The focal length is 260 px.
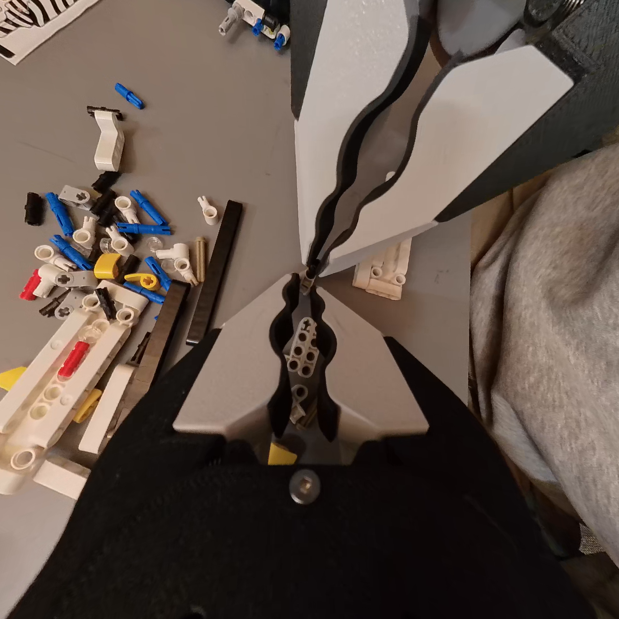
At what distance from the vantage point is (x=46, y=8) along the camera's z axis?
15.7 centimetres

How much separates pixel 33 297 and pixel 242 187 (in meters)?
0.12

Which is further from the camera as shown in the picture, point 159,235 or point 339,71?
point 159,235

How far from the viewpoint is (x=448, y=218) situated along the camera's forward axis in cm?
8.5

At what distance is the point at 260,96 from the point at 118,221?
4.99 inches

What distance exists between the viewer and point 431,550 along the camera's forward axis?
0.04 m

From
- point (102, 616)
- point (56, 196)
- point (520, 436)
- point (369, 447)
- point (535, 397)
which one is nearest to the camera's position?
point (102, 616)

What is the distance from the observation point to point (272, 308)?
0.349 feet

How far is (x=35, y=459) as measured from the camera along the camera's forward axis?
10.2cm

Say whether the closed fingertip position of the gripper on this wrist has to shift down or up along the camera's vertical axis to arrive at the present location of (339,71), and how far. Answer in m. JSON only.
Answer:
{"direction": "up", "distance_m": 0.055}

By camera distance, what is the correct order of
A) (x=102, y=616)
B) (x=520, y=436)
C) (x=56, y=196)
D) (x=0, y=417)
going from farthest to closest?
(x=520, y=436) > (x=56, y=196) > (x=0, y=417) > (x=102, y=616)

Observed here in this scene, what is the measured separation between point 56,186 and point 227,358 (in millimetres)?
147

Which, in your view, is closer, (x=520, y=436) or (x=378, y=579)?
(x=378, y=579)

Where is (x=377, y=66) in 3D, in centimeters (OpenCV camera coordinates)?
(1.9, -6.7, 7.1)

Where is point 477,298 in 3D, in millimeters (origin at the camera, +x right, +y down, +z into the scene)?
(156, -10, 241)

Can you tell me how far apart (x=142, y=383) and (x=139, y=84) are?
0.18 metres

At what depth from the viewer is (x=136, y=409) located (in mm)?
69

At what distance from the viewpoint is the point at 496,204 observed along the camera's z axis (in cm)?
27.8

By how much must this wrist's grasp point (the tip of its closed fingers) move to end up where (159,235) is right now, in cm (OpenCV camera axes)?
(-8.4, -2.7, -0.7)

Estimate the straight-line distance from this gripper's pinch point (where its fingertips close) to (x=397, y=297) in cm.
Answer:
5.7

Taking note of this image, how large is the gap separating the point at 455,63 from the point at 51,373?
0.592ft

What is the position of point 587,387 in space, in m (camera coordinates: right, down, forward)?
(0.193, 0.054, 0.181)

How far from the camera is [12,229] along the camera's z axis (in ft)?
0.43

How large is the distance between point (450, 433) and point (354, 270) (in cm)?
11.7

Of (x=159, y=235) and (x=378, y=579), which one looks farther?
(x=159, y=235)

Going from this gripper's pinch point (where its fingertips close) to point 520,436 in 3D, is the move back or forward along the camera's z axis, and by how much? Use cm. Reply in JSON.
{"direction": "forward", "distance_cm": 5.7}

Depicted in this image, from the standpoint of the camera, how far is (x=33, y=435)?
0.342ft
